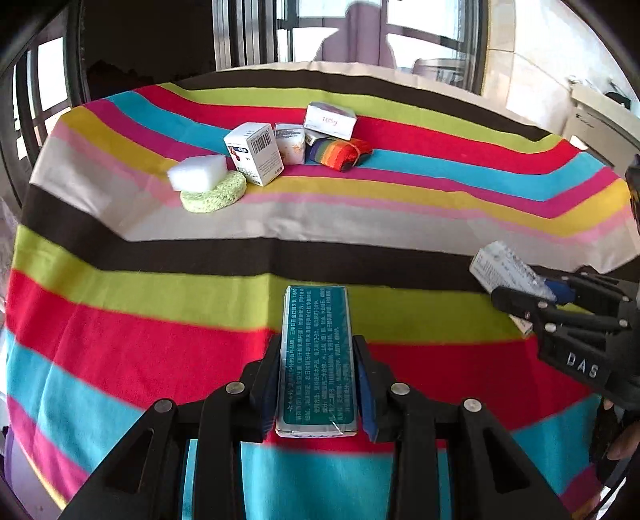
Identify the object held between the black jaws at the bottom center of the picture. It is a teal and white box with printed text on its face.
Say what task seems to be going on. Picking up small boxes with grippers
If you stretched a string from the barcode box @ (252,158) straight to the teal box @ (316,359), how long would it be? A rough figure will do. I'd say 0.22 m.
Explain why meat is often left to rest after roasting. Resting lets the meat hold on to more of its juices when it is sliced.
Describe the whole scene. A table is covered with a brightly striped cloth, with several small white boxes, a white block, a round green item and a rolled multicolored fabric grouped toward the far side. Black gripper jaws surround a printed box in the foreground, and another black gripper reaches in from the right near a white box. Windows with dark frames are visible in the background.
